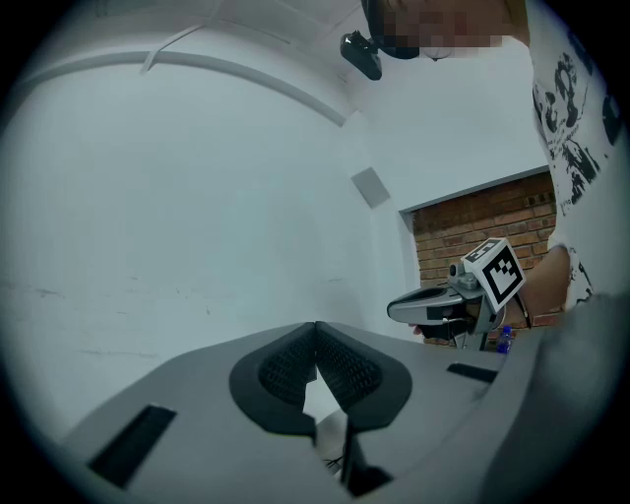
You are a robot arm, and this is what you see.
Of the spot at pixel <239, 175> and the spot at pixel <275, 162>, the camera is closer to the spot at pixel <239, 175>.
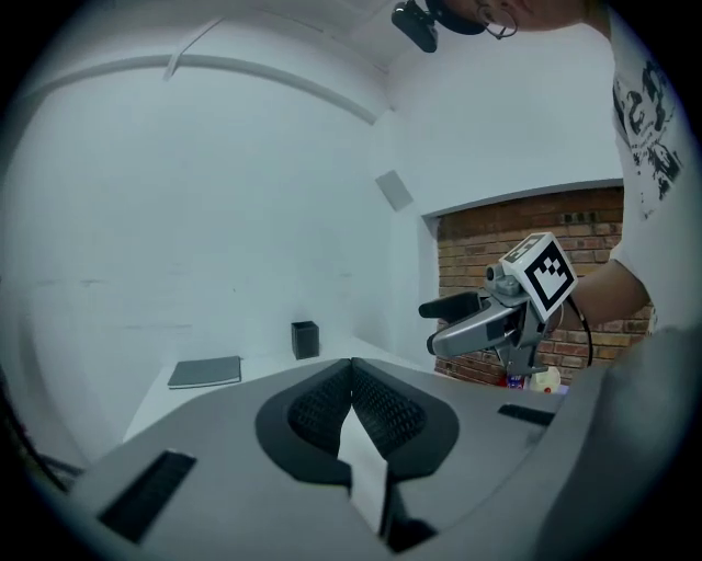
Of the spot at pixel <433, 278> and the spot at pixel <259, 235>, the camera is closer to the spot at pixel <259, 235>.
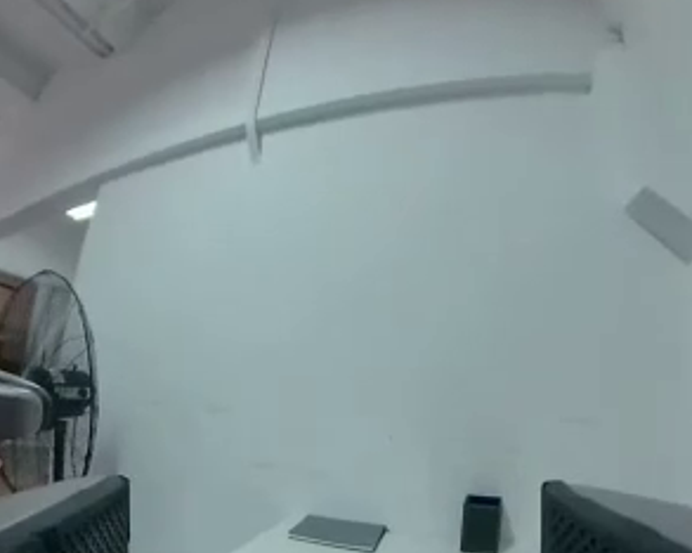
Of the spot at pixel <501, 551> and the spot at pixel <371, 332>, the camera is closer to the spot at pixel <501, 551>.
